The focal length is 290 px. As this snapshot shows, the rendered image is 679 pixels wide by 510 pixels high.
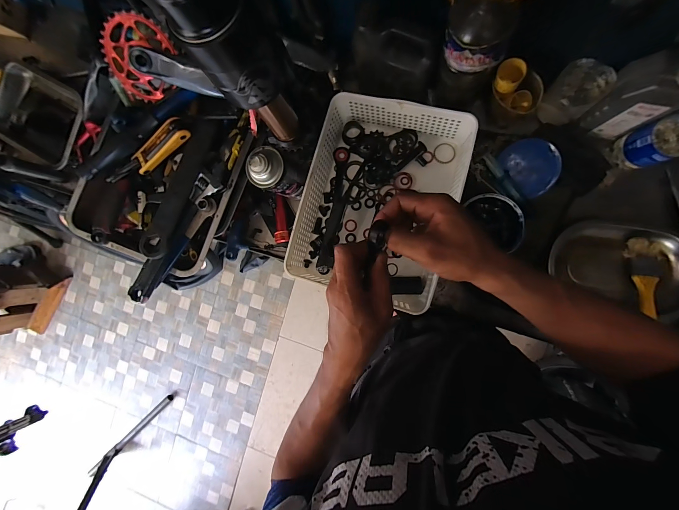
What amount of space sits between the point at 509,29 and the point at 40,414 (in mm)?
1924

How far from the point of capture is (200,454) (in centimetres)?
157.8

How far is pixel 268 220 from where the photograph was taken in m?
0.601

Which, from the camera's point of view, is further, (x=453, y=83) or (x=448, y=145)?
(x=448, y=145)

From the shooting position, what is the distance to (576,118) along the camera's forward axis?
0.476m

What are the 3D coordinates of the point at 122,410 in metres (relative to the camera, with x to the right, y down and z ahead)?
(-1.235, 0.885, 1.632)

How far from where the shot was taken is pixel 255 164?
0.417 meters

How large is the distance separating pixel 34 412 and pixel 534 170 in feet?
6.232

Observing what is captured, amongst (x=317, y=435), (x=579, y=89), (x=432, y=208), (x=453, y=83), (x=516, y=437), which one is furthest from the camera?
(x=579, y=89)

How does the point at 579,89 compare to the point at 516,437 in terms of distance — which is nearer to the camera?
the point at 516,437

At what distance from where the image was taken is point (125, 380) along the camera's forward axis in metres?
1.678

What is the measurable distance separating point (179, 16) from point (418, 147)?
1.459ft

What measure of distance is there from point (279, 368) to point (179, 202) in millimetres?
1272

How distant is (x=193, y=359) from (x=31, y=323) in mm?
1045

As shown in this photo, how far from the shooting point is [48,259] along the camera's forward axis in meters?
1.829

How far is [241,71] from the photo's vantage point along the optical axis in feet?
0.671

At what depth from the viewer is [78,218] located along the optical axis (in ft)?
1.897

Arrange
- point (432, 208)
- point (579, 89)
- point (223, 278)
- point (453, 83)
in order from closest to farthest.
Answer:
point (432, 208) → point (453, 83) → point (579, 89) → point (223, 278)

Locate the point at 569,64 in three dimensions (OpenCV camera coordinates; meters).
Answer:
(0.346, -0.287, 0.432)

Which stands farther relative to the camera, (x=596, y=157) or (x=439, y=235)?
(x=596, y=157)

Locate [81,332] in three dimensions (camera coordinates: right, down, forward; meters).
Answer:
(-1.577, 0.475, 1.753)

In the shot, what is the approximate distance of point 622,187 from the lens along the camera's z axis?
20.27 inches

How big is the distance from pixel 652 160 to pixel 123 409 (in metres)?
2.329
